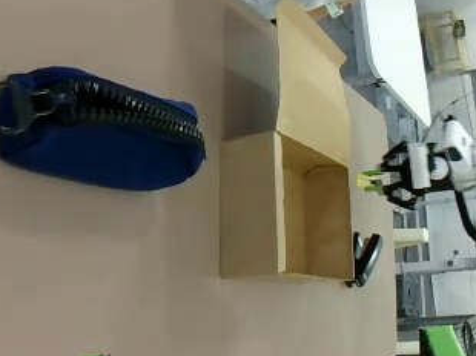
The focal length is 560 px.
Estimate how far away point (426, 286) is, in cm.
360.2
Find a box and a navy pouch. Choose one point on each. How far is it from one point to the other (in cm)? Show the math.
Box: pixel (280, 175), depth ≈ 68.9 cm
Navy pouch: pixel (71, 125), depth ≈ 41.6 cm
Difference in the image plane ≈ 17.6 cm
Depth difference = 68.9 − 41.6 = 27.3 cm
Distance = √(difference in the image plane² + depth difference²) = √(17.6² + 27.3²) = 32.5 cm
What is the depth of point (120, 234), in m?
0.564
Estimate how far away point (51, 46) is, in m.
0.503
